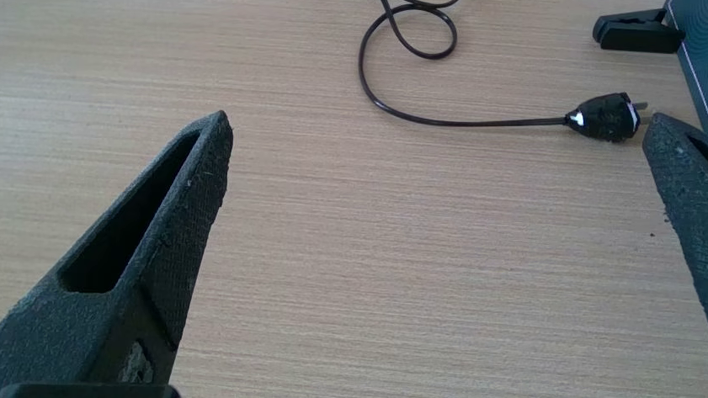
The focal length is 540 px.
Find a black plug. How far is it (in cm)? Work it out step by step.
Location: (605, 118)
Edges: (596, 138), (611, 94)
Size in pixels = sqrt((611 - 596)^2 + (138 - 94)^2) = 46 px
Actual size: about 3.0 cm
Distance from the camera = focal length * actual size / size in pixels = 540 * 3.0 / 46 = 35.2 cm
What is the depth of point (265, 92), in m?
0.37
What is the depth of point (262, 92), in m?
0.37
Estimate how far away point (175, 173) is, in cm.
9.8
